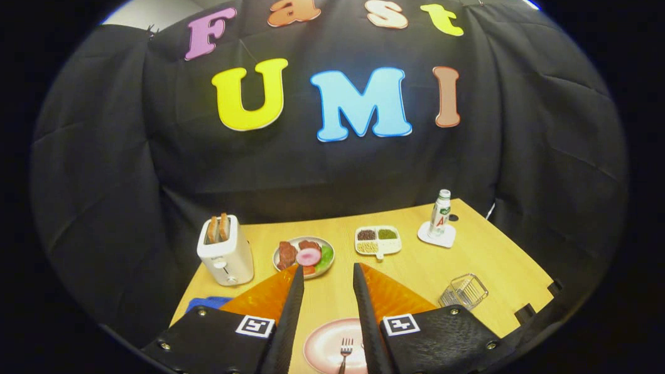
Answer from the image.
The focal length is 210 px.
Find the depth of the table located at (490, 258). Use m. Close to 0.508 metres.
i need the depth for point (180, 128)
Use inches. About 25.9 inches from the camera.
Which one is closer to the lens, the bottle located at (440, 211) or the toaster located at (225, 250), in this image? That's the toaster.
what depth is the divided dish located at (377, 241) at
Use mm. I'd say 667 millimetres.
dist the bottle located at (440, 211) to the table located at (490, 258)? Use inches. Approximately 11.0 inches.
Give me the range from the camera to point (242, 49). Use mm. Looks like 580 millimetres.
